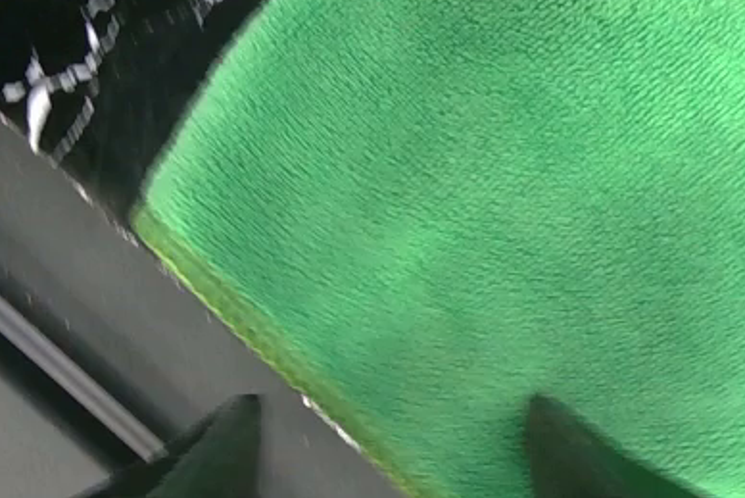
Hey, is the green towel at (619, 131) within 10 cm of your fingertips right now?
yes
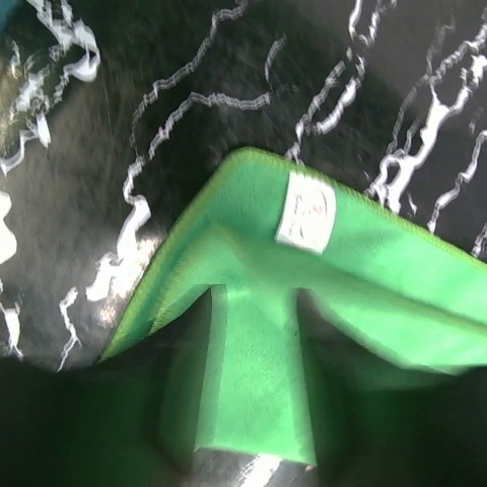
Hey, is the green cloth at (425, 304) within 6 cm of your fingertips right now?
no
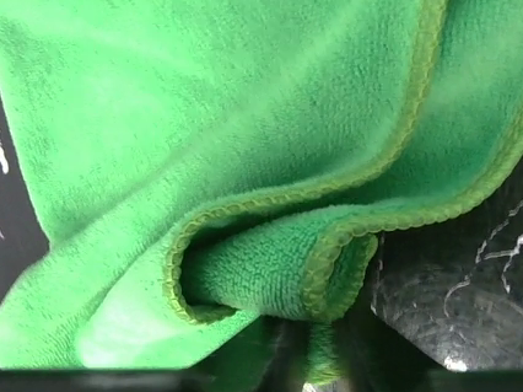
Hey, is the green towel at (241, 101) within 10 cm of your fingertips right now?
yes
